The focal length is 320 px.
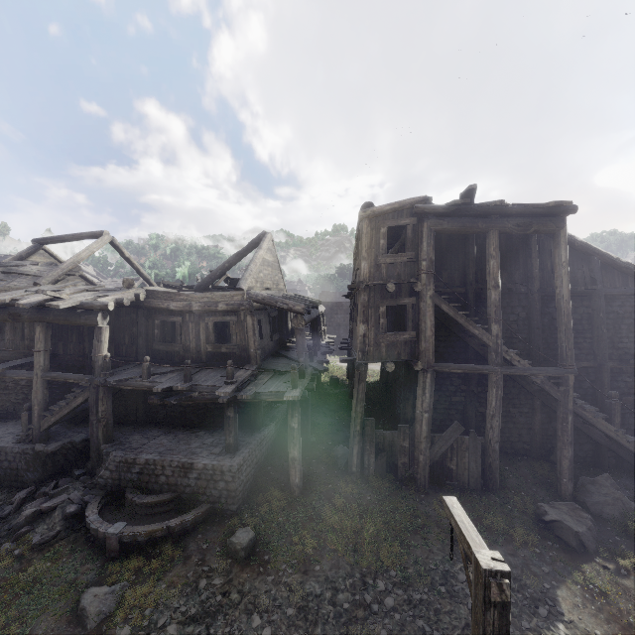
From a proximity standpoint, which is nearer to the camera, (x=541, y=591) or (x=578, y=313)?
(x=541, y=591)

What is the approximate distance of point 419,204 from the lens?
10969 mm

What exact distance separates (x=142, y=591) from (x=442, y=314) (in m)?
12.7

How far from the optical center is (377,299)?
37.5ft

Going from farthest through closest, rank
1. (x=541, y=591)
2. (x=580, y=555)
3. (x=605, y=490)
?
1. (x=605, y=490)
2. (x=580, y=555)
3. (x=541, y=591)

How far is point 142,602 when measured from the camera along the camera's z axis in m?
7.32

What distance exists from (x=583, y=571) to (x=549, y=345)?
755 cm

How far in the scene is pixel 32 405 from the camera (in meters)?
11.5

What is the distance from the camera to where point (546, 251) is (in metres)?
12.9

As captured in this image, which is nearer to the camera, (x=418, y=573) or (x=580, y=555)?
(x=418, y=573)

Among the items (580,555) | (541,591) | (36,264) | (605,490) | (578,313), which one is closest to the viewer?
(541,591)

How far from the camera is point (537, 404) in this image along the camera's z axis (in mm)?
12758

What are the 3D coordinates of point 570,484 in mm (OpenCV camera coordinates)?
(8400, 5562, 10562)

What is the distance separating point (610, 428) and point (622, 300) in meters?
5.41

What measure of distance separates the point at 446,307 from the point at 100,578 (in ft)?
41.1

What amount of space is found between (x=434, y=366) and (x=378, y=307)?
281cm

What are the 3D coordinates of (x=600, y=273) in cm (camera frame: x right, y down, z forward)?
(1128, -176, 1265)

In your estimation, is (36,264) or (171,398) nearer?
(171,398)

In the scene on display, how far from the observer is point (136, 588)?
7531mm

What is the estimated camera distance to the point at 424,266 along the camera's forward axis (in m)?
11.1

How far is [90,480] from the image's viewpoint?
10703mm

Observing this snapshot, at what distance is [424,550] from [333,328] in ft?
84.4

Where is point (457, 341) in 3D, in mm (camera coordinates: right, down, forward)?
(5800, 1004, 13117)
